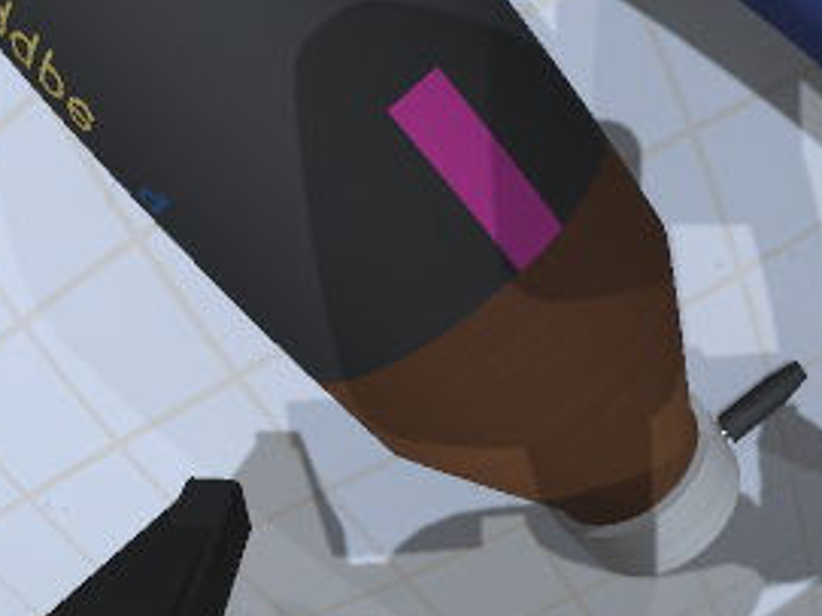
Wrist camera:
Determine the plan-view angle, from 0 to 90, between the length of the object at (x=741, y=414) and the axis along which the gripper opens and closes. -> about 38 degrees
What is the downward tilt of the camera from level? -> about 66 degrees
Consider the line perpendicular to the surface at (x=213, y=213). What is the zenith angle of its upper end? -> about 32 degrees
